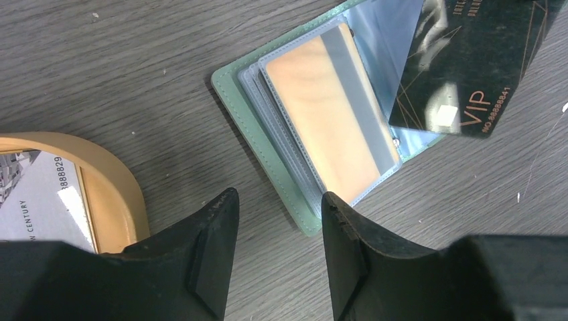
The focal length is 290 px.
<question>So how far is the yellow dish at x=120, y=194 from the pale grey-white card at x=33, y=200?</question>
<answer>Just about 57 millimeters.</answer>
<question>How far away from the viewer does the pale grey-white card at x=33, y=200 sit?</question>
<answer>124 millimeters, roughly.</answer>
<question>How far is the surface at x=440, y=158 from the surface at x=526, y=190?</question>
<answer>Around 99 millimeters, point to point.</answer>
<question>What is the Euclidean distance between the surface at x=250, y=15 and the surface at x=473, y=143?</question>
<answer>Around 176 millimeters, point to point.</answer>
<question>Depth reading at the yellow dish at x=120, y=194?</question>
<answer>101 millimeters, roughly.</answer>
